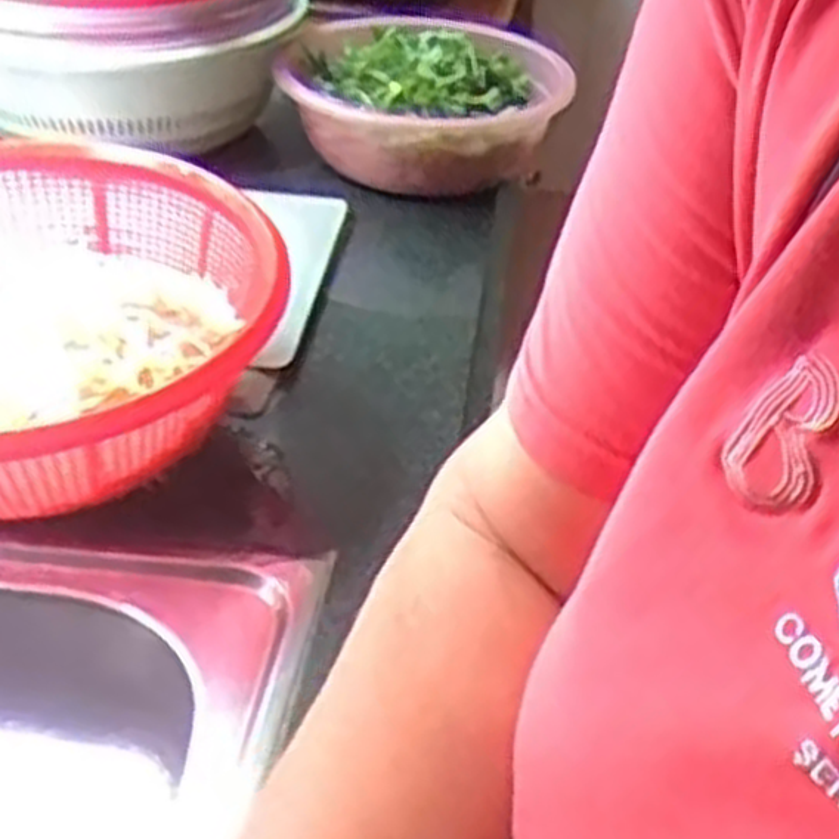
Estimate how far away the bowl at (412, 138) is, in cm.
104.1
